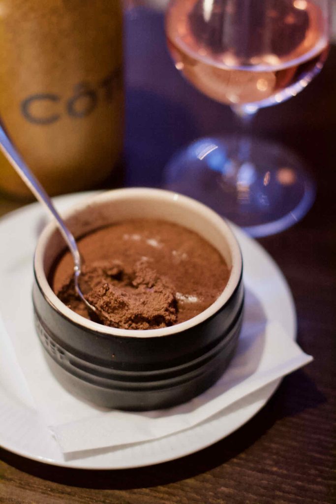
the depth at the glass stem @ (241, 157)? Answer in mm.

The camera is 468 mm from the glass stem @ (241, 157).

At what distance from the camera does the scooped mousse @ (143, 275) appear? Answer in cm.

33.3 cm, roughly.

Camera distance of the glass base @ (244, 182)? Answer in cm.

Maybe 45.8 cm.

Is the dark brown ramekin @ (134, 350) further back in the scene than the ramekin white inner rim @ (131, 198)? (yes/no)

No

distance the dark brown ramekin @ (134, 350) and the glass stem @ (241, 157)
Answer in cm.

About 19.7 cm, straight-line.

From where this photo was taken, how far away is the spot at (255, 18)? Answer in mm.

396 mm or so.

